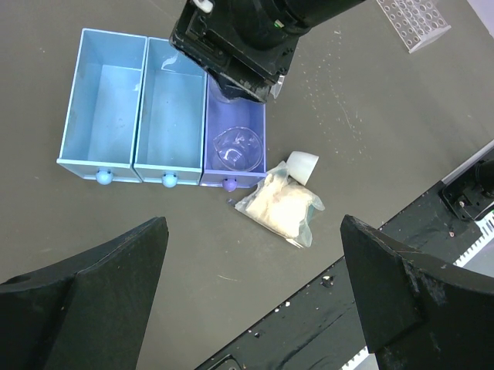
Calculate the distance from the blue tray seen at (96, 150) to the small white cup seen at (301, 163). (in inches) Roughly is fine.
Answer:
11 inches
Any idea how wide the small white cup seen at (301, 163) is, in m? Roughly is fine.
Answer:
0.04 metres
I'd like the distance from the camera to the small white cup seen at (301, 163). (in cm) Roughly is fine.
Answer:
42 centimetres
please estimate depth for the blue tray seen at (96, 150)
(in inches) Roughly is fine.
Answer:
15 inches
